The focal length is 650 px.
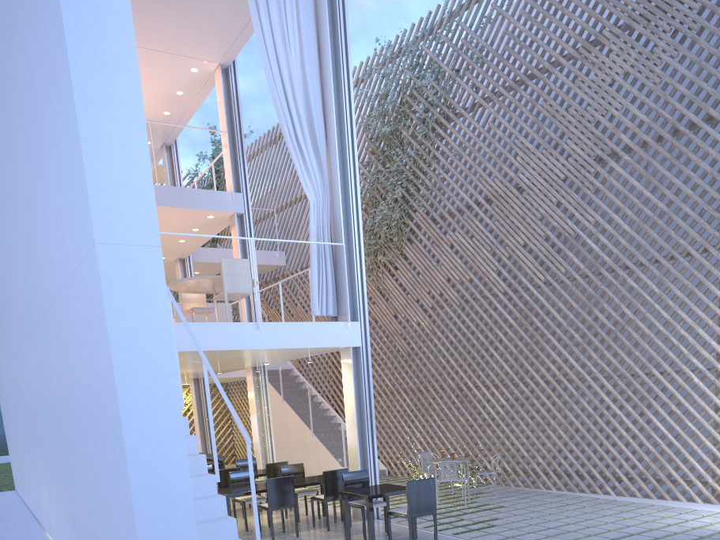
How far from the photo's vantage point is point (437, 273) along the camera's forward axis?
658 centimetres

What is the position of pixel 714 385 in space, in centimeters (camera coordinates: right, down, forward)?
(240, 73, 443)

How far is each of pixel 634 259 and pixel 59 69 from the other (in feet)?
17.1

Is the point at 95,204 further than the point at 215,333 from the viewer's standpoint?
No

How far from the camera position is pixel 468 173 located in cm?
638

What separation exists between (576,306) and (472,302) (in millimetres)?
1098

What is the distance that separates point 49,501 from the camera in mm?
4337

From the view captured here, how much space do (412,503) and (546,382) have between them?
2.54 metres

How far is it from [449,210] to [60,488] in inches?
169

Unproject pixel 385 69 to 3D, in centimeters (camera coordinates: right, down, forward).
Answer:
(25, -178, 749)

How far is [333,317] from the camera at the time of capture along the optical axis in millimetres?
4814

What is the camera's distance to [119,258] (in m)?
2.10

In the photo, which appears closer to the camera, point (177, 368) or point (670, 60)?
point (177, 368)

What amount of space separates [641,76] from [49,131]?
13.1 ft

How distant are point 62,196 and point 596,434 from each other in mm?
4070

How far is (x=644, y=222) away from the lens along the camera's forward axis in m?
5.04

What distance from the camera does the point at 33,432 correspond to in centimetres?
470

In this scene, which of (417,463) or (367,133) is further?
(367,133)

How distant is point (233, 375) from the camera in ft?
26.8

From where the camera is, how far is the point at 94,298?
2.17 m

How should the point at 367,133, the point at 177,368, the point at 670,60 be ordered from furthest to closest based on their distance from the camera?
1. the point at 367,133
2. the point at 670,60
3. the point at 177,368

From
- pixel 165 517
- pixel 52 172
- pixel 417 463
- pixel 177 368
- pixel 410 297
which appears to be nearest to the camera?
pixel 165 517

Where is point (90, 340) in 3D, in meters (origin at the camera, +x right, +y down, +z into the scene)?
(-0.91, 0.23, 2.30)
